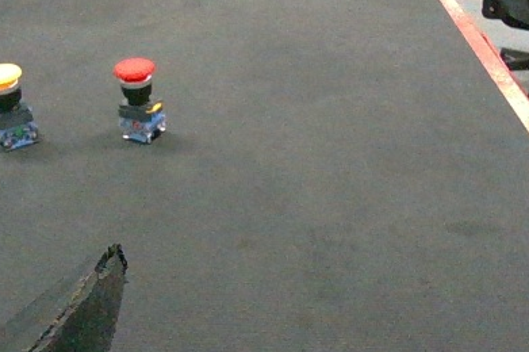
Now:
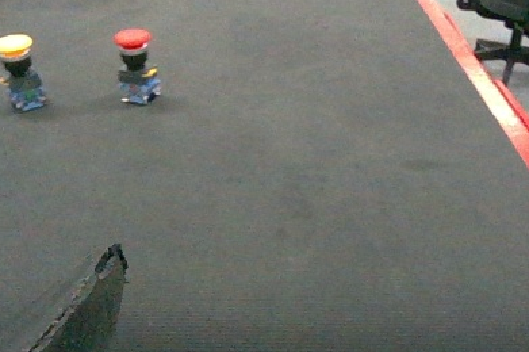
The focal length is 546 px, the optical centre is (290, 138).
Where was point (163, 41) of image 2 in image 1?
[171, 64]
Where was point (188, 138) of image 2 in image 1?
[196, 188]
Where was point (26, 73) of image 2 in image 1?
[15, 107]
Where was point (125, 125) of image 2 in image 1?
[124, 169]
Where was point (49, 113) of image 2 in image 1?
[40, 152]
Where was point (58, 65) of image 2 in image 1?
[55, 92]
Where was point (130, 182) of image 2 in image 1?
[126, 245]
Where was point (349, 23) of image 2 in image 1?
[377, 44]
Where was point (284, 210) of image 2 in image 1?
[307, 289]
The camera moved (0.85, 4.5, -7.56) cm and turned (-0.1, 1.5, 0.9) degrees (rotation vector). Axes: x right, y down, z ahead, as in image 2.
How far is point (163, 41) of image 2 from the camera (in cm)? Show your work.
Same point in image 1: (171, 64)
Lens distortion: small
Corrected for the turn = (171, 64) rotated by (0.1, -1.5, -0.9) degrees = (155, 65)
Shift in y = 65 - 41 = 24 px
Pixels from centre = 65 - 138 = -73 px
Depth = (focal length × move down - pixels from centre × move ahead) / shift = (546 × 4.5 - (-73) × (-7.56)) / 24 = (2457 - 551.88) / 24 = 1905.12 / 24 = 79.4 cm
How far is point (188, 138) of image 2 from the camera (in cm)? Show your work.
Same point in image 1: (196, 188)
Lens distortion: small
Corrected for the turn = (196, 188) rotated by (0.1, -1.5, -0.9) degrees = (182, 189)
Shift in y = 189 - 138 = 51 px
Pixels from centre = 189 - 138 = 51 px
Depth = (focal length × move down - pixels from centre × move ahead) / shift = (546 × 4.5 - 51 × (-7.56)) / 51 = (2457 - (-385.56)) / 51 = 2842.56 / 51 = 55.7 cm
